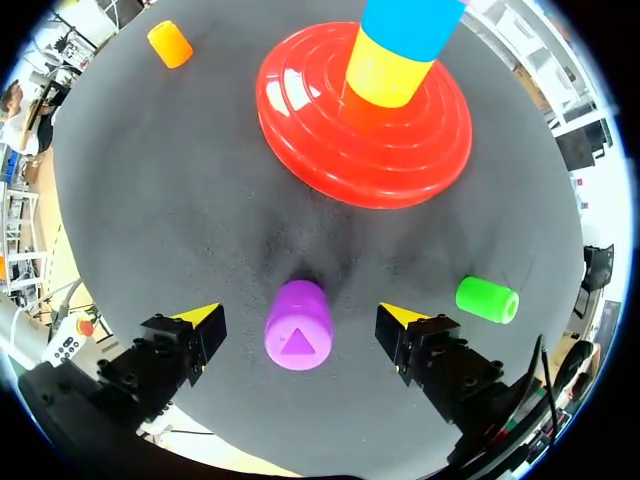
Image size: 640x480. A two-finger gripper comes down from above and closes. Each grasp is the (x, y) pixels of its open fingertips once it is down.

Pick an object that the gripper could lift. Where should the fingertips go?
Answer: [[254, 310], [346, 319]]

